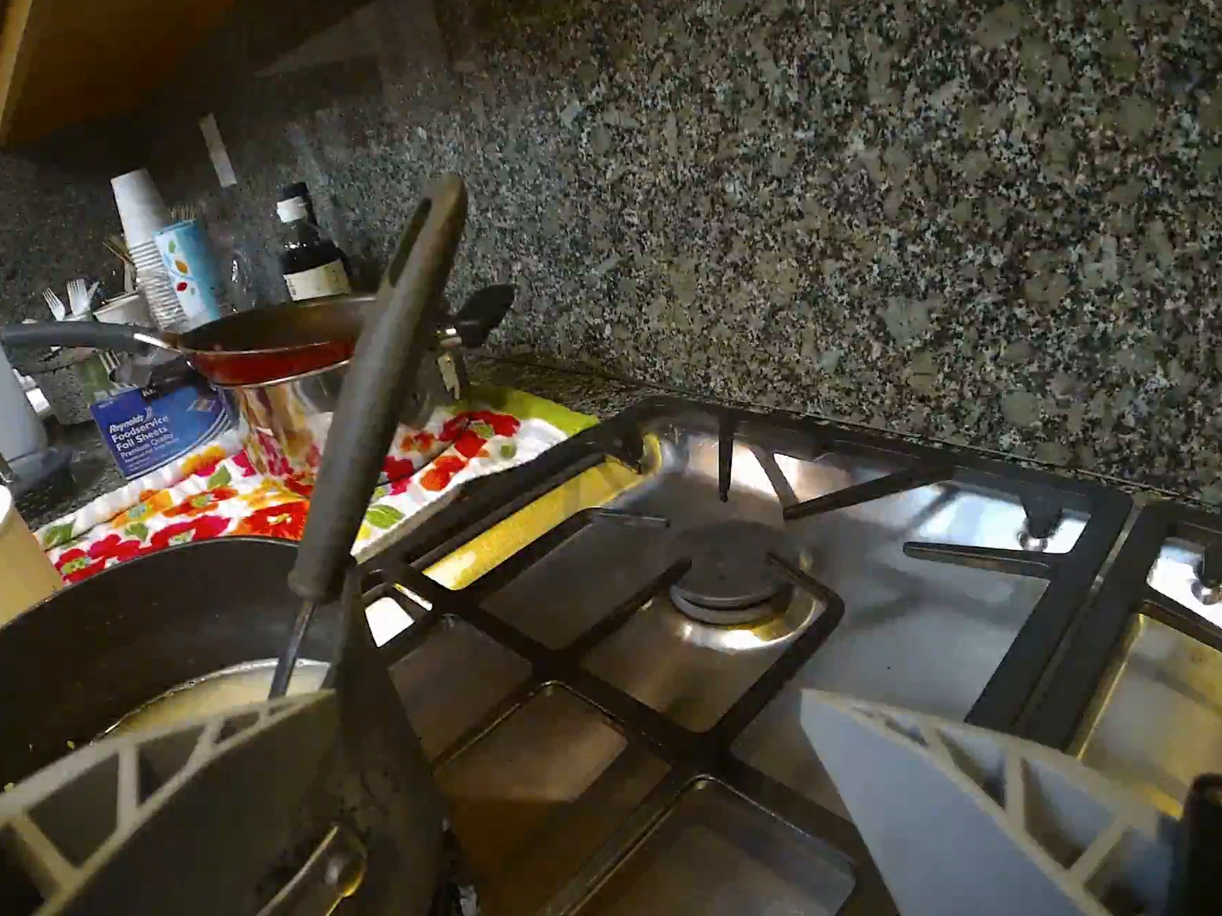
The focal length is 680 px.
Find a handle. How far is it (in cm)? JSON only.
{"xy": [383, 370], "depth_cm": 18.1}
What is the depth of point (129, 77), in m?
0.961
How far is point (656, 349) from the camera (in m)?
0.564
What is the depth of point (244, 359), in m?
0.451
